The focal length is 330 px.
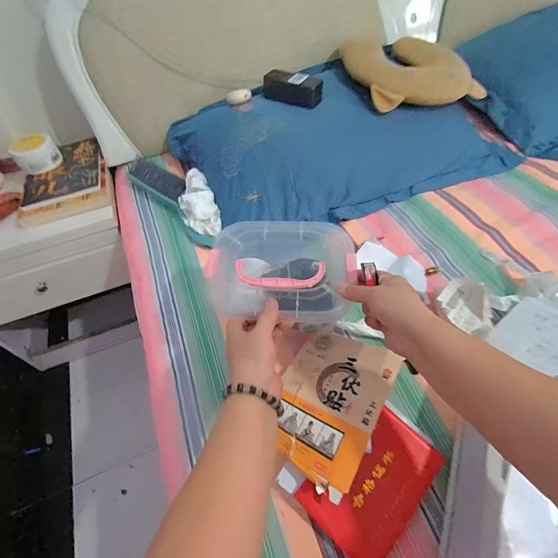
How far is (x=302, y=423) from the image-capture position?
1.385ft

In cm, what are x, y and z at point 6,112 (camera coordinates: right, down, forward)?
(-67.8, -41.4, 82.3)

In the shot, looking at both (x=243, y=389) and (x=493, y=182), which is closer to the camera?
(x=243, y=389)

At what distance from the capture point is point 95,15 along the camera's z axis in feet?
2.244

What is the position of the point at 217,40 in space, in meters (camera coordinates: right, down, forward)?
(-0.141, -0.545, 0.757)

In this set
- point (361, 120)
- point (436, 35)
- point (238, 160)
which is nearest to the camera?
point (238, 160)

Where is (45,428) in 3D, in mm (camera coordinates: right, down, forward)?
(-654, 419, 927)

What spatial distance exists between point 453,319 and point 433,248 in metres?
0.180

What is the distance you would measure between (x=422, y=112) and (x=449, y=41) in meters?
0.455

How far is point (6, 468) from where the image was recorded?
82.0cm

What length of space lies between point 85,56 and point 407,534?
1.020 m

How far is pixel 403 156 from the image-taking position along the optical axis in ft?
2.431

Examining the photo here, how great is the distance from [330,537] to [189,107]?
866mm

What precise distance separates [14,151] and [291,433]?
2.807 ft

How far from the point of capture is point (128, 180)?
817 mm

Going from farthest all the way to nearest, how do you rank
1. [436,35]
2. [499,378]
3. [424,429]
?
[436,35] > [424,429] > [499,378]

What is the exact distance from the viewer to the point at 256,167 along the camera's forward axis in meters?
0.661

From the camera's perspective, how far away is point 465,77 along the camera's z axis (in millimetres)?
757

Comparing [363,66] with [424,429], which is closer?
[424,429]

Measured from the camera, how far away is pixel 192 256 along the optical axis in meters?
0.656

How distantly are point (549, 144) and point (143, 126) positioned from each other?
0.982 metres

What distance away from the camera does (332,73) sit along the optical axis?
30.76 inches

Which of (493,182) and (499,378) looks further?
(493,182)
